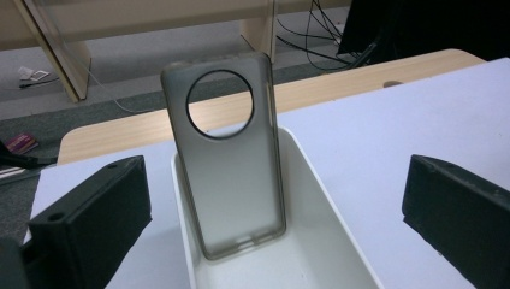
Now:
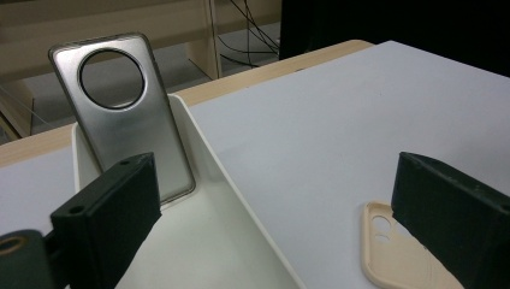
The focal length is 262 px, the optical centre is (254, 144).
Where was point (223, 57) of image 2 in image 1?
[278, 38]
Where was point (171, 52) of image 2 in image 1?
[224, 26]
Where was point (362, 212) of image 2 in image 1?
out of view
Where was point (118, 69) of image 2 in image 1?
[171, 37]
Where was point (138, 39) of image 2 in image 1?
[258, 57]
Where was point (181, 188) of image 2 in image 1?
[268, 229]
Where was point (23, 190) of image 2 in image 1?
hidden
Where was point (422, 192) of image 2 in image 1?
on the gripper
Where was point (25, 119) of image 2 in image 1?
[83, 79]
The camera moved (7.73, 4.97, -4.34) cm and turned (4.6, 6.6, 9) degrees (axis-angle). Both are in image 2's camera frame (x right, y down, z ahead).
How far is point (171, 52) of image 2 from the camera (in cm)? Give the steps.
Same point in image 1: (224, 26)
Lens distortion: small
Without the rotation = (224, 26) rotated by (-4.6, -6.6, -9) degrees = (178, 56)
Parallax in x = 178 - 171 = 7 px, too small to triangulate
Estimated depth ≈ 232.6 cm
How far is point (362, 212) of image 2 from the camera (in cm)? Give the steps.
Same point in image 1: out of view, so can't triangulate
Estimated depth ≈ 26.2 cm
